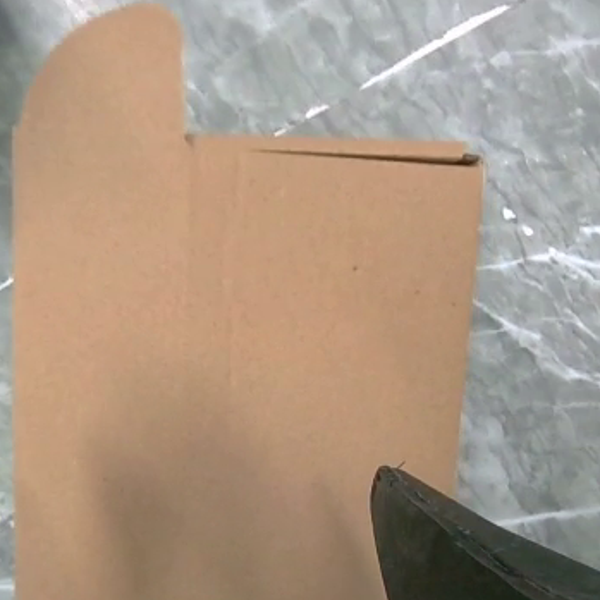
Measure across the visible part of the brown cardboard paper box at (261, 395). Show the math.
Real span: about 14.0 cm
Endpoints: (16, 395), (461, 395)
Span in pixels = 461 - 16 = 445 px
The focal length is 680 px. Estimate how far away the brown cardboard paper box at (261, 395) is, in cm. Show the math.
Depth = focal length * real span / span in pixels = 680 * 14.0 / 445 = 21.4 cm
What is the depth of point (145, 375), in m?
0.207
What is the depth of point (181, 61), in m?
0.193
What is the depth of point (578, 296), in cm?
26.7
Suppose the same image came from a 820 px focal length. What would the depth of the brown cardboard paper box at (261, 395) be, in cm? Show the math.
Depth = focal length * real span / span in pixels = 820 * 14.0 / 445 = 25.8 cm
